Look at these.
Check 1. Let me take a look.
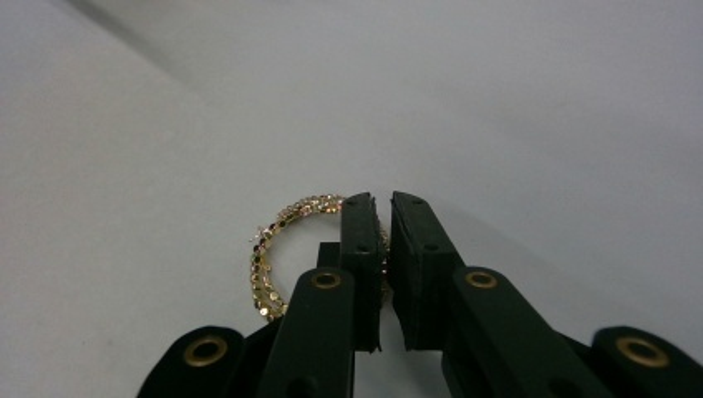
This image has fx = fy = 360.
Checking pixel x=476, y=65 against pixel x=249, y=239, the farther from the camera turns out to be pixel x=476, y=65.
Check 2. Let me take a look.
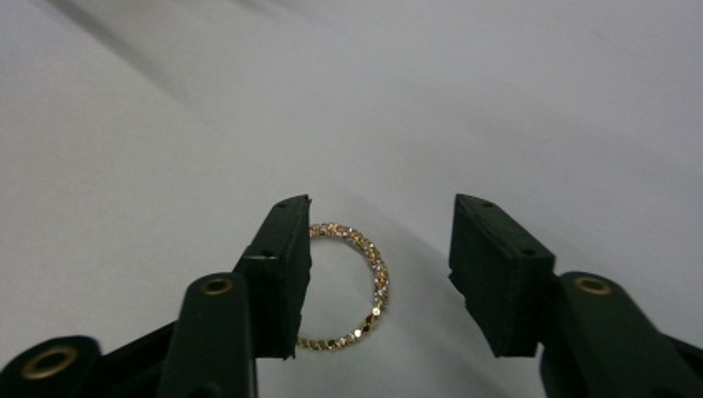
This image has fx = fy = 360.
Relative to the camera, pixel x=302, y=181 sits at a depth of 0.15 m.
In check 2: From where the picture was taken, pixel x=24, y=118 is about 0.17 m away.
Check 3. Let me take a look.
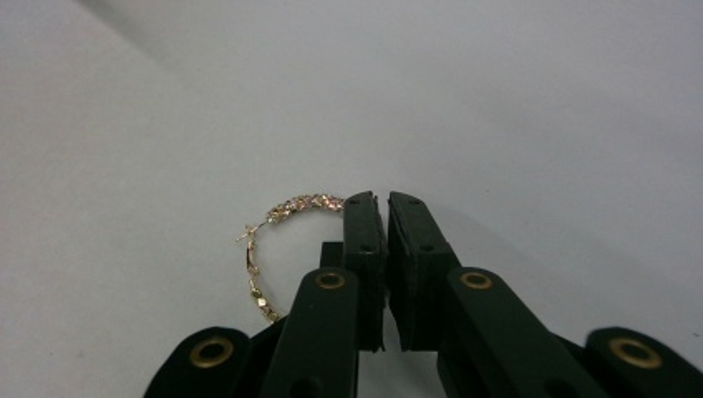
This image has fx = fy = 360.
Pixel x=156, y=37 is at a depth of 0.16 m.
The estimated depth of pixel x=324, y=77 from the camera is 0.15 m.
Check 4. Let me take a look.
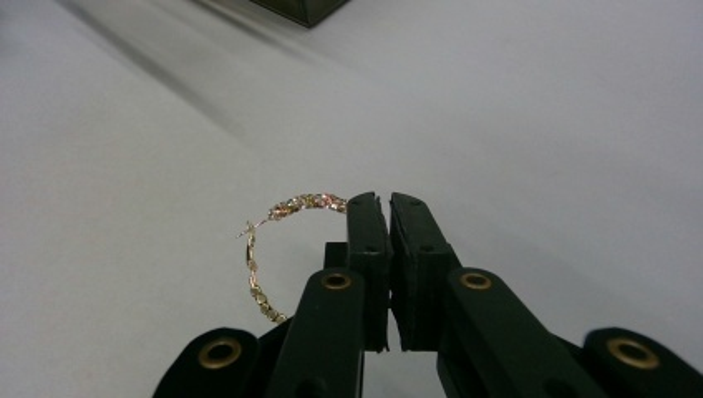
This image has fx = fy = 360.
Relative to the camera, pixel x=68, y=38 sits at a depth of 0.28 m.
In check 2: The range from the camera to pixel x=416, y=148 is 0.15 m.
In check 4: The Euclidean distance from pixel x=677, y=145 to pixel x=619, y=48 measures 0.07 m.
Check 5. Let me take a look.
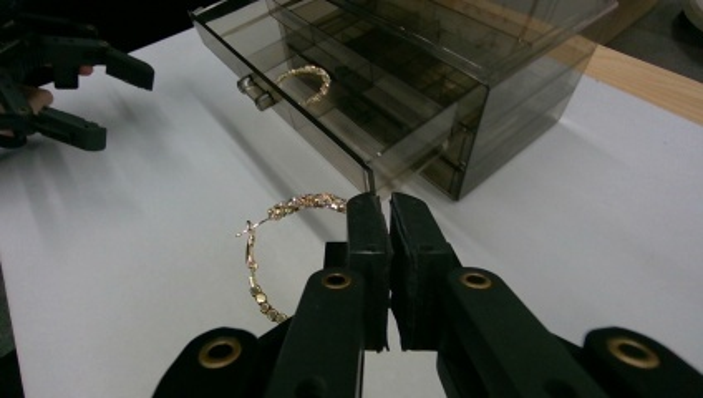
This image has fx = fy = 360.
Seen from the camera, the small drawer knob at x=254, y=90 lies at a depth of 0.24 m.
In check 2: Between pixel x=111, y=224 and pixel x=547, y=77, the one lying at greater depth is pixel x=547, y=77.
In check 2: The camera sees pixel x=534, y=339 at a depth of 0.07 m.
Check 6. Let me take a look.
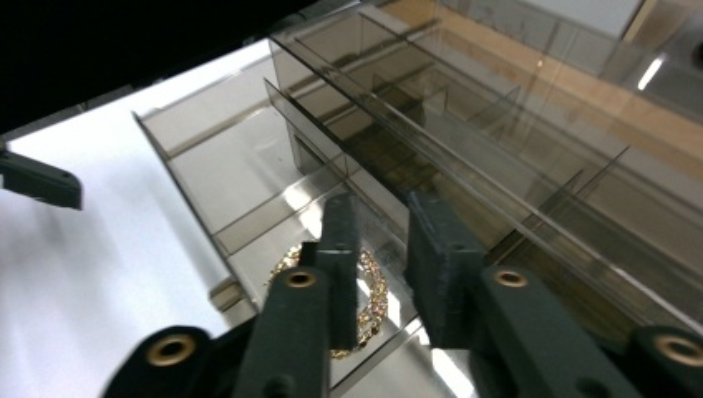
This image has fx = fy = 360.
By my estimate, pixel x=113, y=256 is 0.24 m from the camera.
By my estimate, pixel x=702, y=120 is 0.17 m from the camera.
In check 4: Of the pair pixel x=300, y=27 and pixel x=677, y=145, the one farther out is pixel x=300, y=27.
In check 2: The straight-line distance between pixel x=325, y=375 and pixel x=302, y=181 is 0.07 m.
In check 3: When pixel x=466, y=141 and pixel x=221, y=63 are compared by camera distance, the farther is pixel x=221, y=63.
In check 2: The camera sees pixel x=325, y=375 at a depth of 0.11 m.
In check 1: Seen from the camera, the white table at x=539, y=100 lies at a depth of 0.14 m.
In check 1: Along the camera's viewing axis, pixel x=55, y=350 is 0.11 m out.
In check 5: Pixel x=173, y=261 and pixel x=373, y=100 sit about 0.19 m from each other.
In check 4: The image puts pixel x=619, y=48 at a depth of 0.21 m.
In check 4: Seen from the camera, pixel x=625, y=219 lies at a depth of 0.16 m.
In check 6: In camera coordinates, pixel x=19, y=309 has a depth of 0.22 m.
